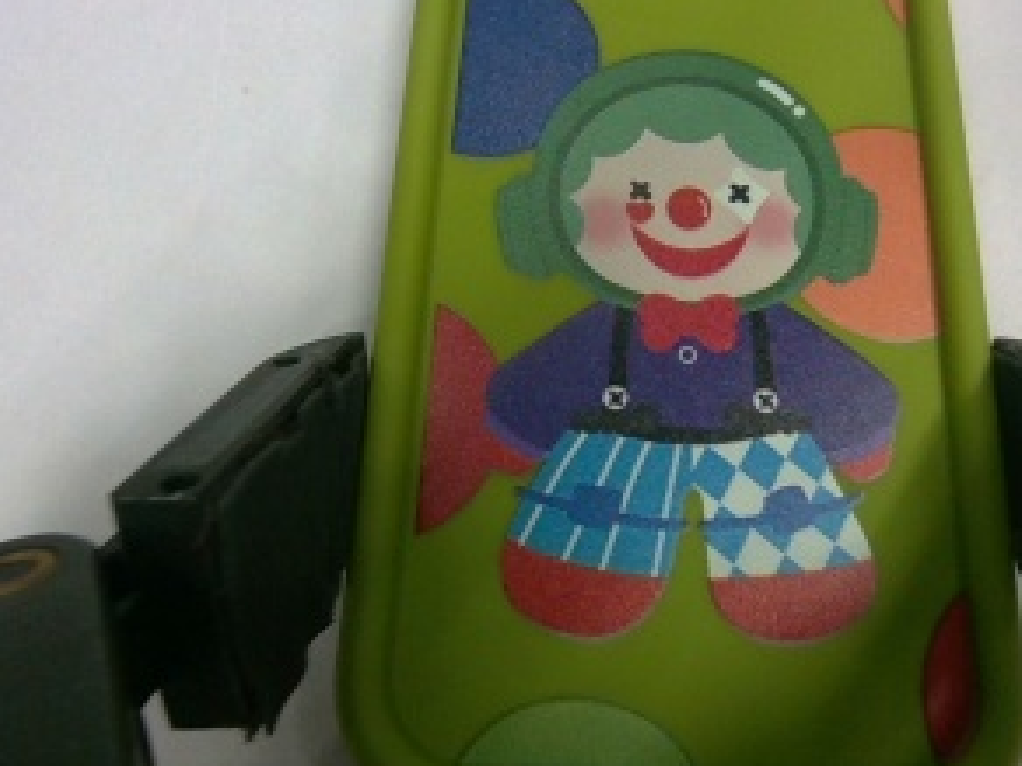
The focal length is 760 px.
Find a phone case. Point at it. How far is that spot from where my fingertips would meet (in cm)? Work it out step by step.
Where the fingertips would meet: pixel (671, 402), depth ≈ 11.2 cm
Phone case: pixel (680, 571), depth ≈ 7.8 cm
Forward = object depth - fingertip depth = 7.8 - 11.2 = -3.4 cm
Right of the fingertips ≈ -0.2 cm
Down from the fingertips ≈ 1.6 cm
Straight-line distance = sqrt(forward^2 + right^2 + down^2) = sqrt((-3.4)^2 + (-0.2)^2 + 1.6^2) = 3.8 cm
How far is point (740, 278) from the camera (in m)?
0.086
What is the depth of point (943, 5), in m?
0.097
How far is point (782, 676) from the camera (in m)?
0.076
